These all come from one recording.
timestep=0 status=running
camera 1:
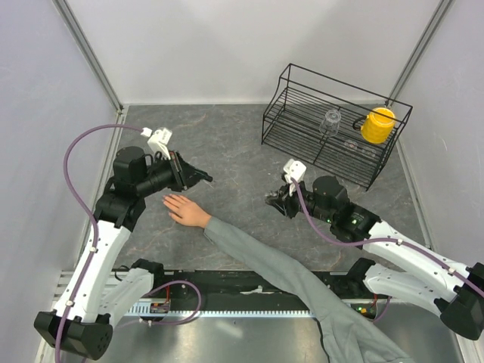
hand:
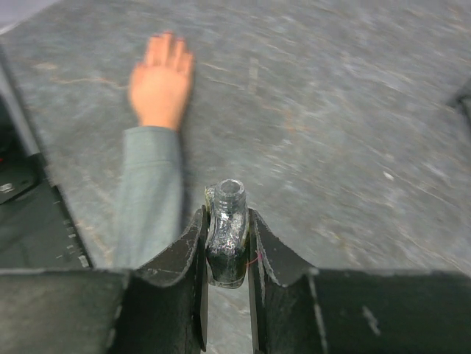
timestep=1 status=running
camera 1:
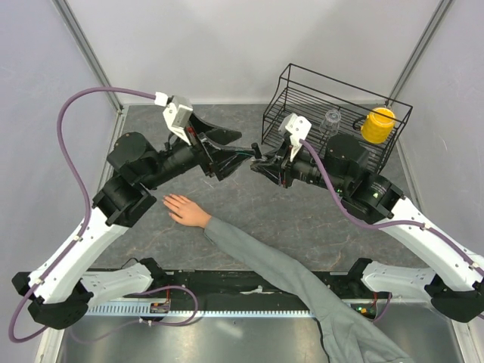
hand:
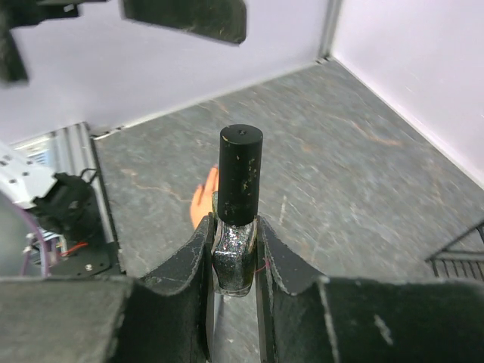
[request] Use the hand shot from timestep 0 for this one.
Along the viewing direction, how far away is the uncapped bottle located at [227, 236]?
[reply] 11 cm
